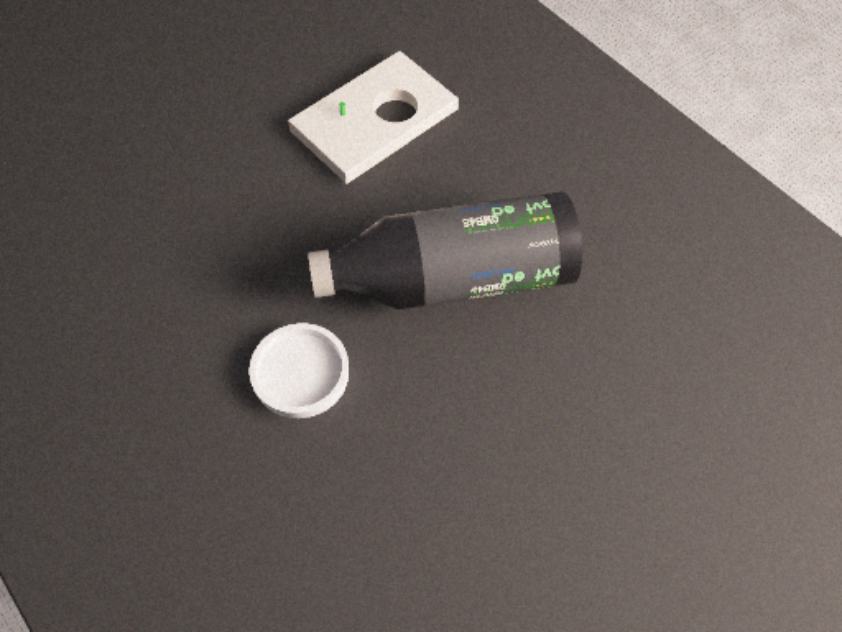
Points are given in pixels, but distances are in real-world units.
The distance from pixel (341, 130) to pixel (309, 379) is 20.4 centimetres.
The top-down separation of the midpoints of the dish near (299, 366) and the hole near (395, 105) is 23.2 centimetres.
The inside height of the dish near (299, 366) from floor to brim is 0.8 centimetres.
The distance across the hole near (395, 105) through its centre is 3.5 centimetres.
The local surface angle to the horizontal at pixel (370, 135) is 0°.
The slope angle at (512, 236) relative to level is 21°.
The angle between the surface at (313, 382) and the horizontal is 0°.
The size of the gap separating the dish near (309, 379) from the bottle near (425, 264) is 1.8 centimetres.
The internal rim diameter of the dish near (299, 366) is 5.6 centimetres.
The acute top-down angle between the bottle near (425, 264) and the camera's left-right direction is 10°.
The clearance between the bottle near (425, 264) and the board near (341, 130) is 6.9 centimetres.
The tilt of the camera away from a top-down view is 29°.
